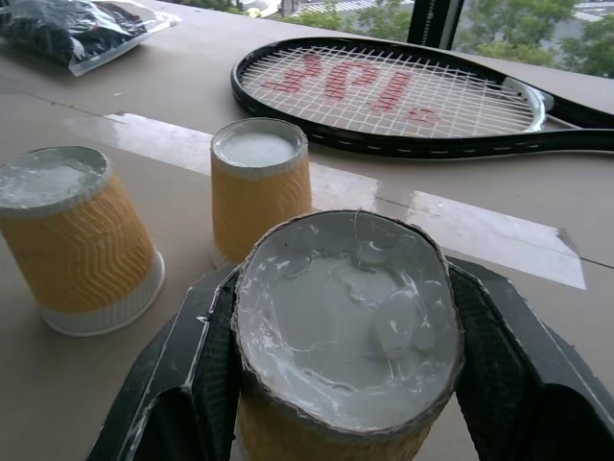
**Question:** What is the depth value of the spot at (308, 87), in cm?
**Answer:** ~43 cm

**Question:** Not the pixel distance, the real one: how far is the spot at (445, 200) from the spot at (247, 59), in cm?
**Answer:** ~32 cm

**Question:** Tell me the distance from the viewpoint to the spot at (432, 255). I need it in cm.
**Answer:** ~9 cm

